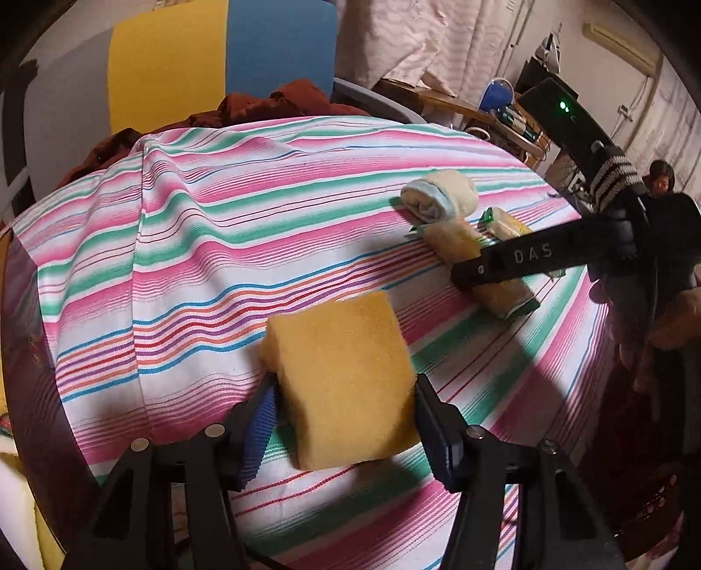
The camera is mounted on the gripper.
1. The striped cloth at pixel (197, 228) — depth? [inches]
6.3 in.
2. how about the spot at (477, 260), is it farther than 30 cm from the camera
No.
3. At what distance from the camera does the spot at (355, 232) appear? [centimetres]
20.4 cm.
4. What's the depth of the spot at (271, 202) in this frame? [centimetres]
20.7 cm.
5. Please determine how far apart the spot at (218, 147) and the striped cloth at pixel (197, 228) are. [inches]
6.4 in.
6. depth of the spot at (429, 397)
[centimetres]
9.4 cm.
